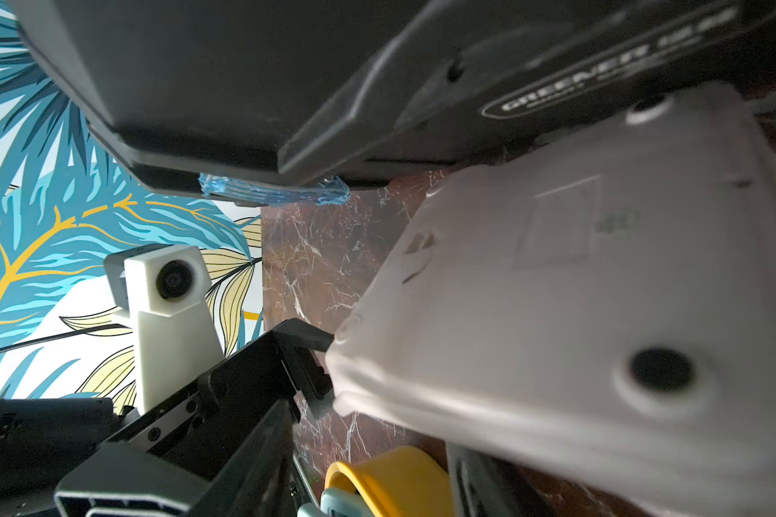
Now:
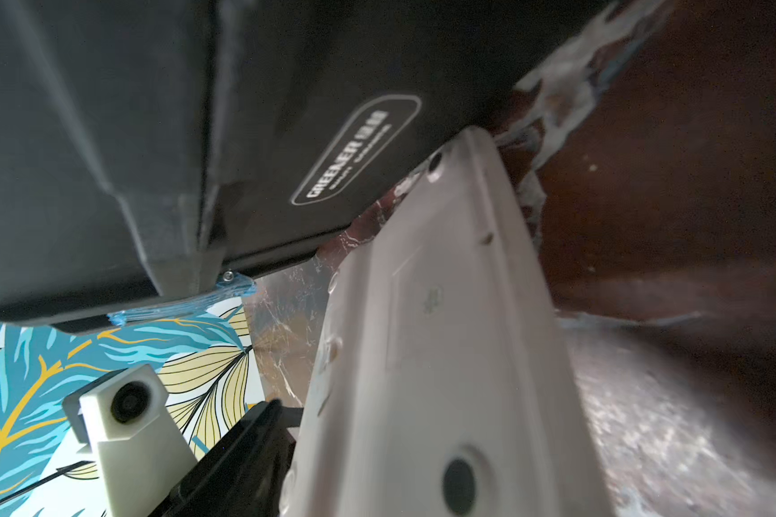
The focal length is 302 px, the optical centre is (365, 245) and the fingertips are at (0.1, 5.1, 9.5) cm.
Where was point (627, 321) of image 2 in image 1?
out of view
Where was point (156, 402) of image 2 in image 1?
[199, 288]
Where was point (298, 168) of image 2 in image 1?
[551, 65]
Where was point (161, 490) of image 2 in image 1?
[188, 374]
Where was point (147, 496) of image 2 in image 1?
[173, 376]
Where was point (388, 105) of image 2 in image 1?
[752, 3]
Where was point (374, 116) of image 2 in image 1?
[720, 15]
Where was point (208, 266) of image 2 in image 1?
[364, 153]
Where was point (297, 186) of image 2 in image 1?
[517, 89]
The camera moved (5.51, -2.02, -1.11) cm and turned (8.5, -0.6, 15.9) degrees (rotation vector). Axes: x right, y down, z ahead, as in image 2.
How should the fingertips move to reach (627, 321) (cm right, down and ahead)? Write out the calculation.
In image 1: out of view, so can't triangulate
Estimated depth: about 9.0 cm
Right of the camera: about 7.8 cm
Down from the camera: about 2.1 cm
From the fingertips = (right, down, depth) - fingertips = (7.8, 2.1, 9.0) - (0.1, 5.1, 9.5) = (7.7, -3.0, -0.5) cm
Between the fingers? no
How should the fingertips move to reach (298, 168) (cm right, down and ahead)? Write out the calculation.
In image 1: (551, 65)
Lens distortion: small
Corrected for the turn = (551, 65) rotated by (-8.5, 0.6, -15.9) degrees = (493, 80)
Shift in x = 493 - 298 = 195 px
Pixels from centre = 493 - 365 = 128 px
Depth = (focal length * move right - pixels from centre * move ahead) / shift = (302 * 5.51 - 128 * (-1.11)) / 195 = (1664.02 - (-142.08)) / 195 = 1806.1 / 195 = 9.3 cm
Right of the camera: about -2.0 cm
Down from the camera: about -2.2 cm
From the fingertips = (right, down, depth) - fingertips = (-2.0, -2.2, 9.3) - (0.1, 5.1, 9.5) = (-2.1, -7.3, -0.2) cm
Between the fingers? no
